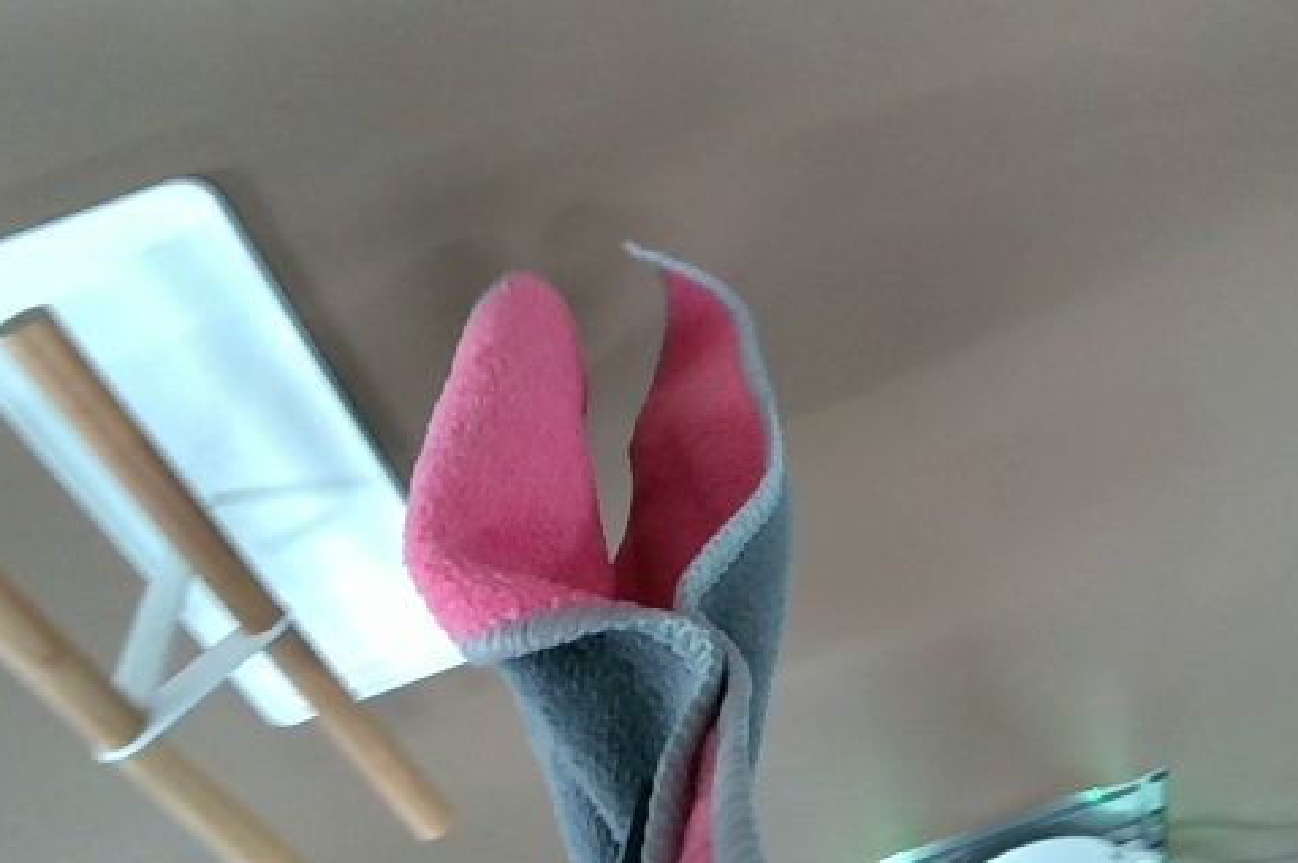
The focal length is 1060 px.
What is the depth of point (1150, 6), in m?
0.396
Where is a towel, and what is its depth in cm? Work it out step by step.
Position in the image: (636, 658)
Endpoints: (438, 618), (780, 618)
Size in the image = 780 - 438 = 342 px
Physical size ≈ 5.4 cm
Distance = focal length · physical size / size in the image = 1060 · 5.4 / 342 = 16.7 cm
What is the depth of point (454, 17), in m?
0.345
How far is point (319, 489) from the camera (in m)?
0.420
